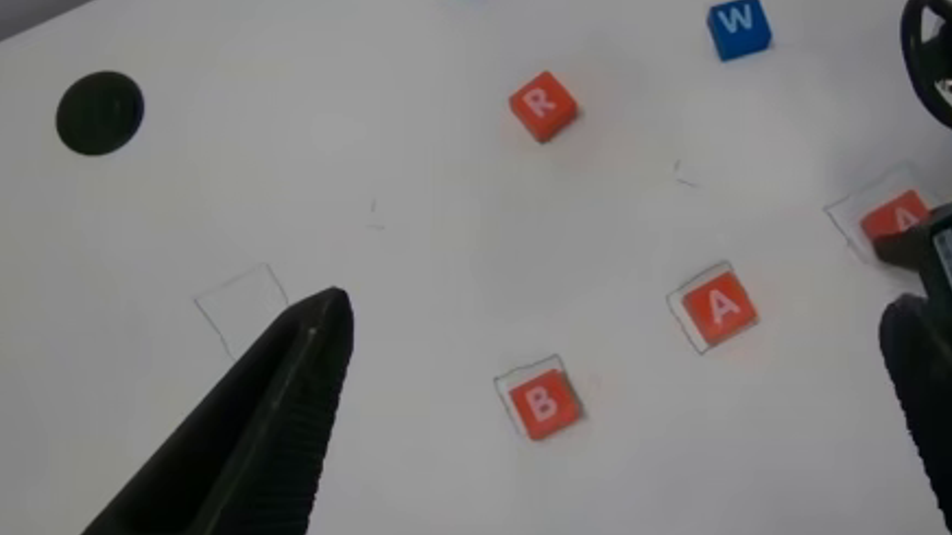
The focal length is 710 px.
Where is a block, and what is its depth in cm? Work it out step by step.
Location: (736, 22)
Opposite edges: (712, 36), (766, 19)
Apparent size = √((766 − 712)² + (36 − 19)²) = 57 px
Physical size ≈ 3.4 cm
Depth = focal length × physical size / apparent size = 710 × 3.4 / 57 = 42.4 cm
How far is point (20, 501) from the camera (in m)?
0.41
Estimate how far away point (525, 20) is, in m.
0.45
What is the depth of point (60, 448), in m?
0.41
